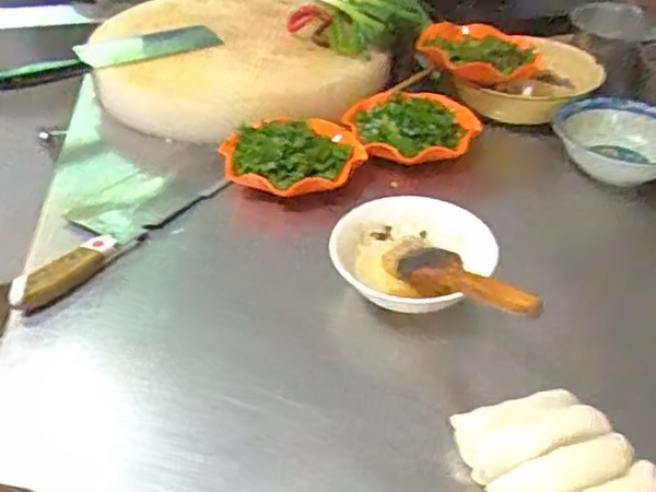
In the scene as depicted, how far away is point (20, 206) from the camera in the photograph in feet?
4.72

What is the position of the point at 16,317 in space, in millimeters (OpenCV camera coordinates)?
(-272, 63, 604)

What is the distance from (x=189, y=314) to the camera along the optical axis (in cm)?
62.4

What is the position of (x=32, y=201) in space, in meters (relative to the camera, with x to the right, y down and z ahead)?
(-0.613, -0.092, 1.430)

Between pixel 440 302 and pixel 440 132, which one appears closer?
pixel 440 302

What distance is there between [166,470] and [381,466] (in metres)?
0.15

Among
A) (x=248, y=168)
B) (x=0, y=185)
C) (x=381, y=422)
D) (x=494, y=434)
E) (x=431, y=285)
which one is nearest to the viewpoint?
(x=494, y=434)

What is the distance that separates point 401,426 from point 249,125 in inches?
17.68

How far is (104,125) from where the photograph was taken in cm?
91.6

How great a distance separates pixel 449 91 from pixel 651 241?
11.77 inches

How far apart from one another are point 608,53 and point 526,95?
0.17 meters

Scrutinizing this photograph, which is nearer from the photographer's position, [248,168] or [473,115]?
[248,168]

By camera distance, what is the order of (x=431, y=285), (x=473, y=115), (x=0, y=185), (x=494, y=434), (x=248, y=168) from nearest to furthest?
1. (x=494, y=434)
2. (x=431, y=285)
3. (x=248, y=168)
4. (x=473, y=115)
5. (x=0, y=185)

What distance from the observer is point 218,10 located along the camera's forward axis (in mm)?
1097

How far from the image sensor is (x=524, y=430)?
0.46 metres

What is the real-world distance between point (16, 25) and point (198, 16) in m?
0.44

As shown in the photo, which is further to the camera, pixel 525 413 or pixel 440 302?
pixel 440 302

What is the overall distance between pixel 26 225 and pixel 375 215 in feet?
3.46

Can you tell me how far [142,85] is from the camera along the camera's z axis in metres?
0.91

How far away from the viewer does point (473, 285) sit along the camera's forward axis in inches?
21.41

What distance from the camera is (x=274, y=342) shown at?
59.4 centimetres

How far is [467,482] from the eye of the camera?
479 mm

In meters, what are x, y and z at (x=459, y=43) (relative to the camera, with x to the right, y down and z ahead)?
(0.178, -0.274, 0.932)
